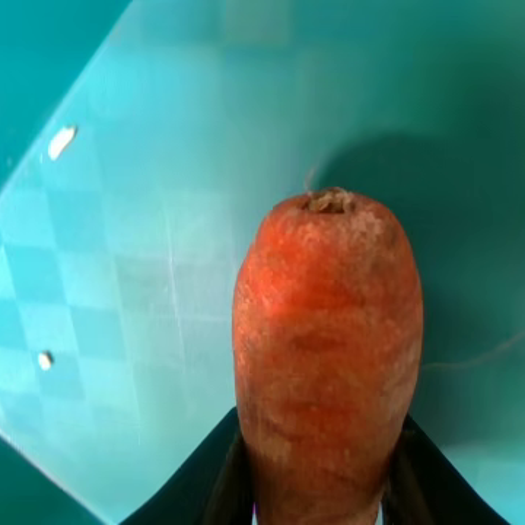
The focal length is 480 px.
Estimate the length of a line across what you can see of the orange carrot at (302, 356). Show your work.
True size ≈ 2.9 cm
Edges: (235, 356), (420, 356)
Size in pixels = 420 - 235 = 185 px
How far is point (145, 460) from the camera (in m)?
0.112
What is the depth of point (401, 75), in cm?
7.3
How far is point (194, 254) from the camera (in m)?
0.090
